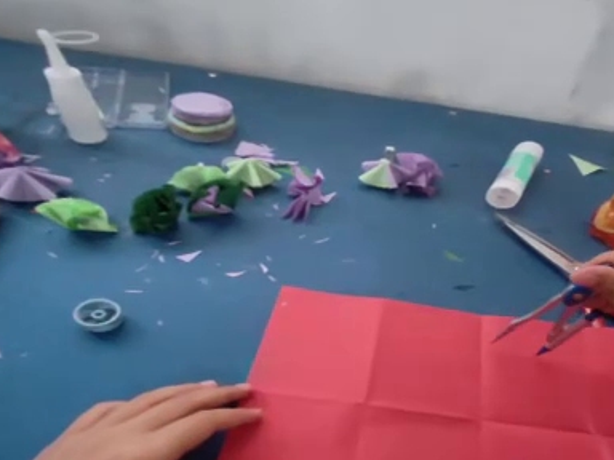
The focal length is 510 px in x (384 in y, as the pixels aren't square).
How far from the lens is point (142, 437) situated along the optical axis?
0.22 metres

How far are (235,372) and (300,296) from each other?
0.09 metres

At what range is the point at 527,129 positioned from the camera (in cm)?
59.1

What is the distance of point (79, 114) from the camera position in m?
0.48

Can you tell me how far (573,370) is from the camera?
30.6 centimetres

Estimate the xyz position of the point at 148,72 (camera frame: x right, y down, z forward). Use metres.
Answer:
(-0.158, -0.204, 0.611)

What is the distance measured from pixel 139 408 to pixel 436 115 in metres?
0.52

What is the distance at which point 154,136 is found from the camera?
1.705 feet

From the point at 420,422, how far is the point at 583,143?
0.48 m

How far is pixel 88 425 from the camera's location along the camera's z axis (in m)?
0.24

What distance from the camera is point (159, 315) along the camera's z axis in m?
0.34

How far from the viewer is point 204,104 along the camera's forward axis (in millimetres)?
506

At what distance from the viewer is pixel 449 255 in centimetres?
40.2

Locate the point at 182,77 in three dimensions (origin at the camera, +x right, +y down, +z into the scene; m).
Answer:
(-0.124, -0.200, 0.610)

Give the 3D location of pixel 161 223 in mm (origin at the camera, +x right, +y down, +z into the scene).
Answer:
(-103, -1, 390)
